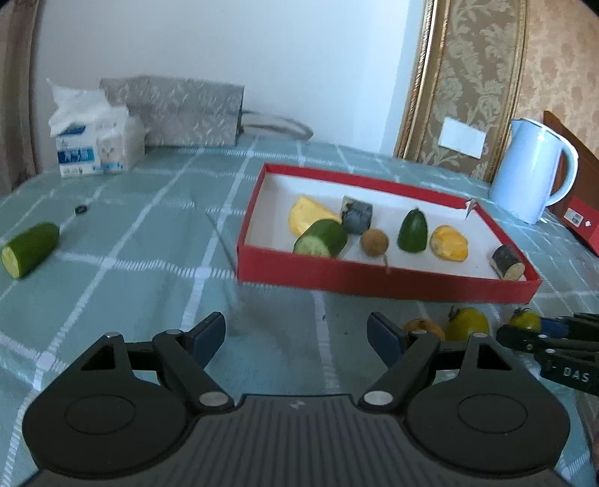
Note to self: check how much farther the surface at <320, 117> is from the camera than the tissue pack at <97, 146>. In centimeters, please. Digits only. 42.9
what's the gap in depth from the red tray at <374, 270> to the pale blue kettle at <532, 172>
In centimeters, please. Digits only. 25.1
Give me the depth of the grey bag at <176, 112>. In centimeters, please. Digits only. 42.8
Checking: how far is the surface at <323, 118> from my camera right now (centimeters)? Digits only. 74.2
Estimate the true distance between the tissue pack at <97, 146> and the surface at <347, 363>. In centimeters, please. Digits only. 41.6
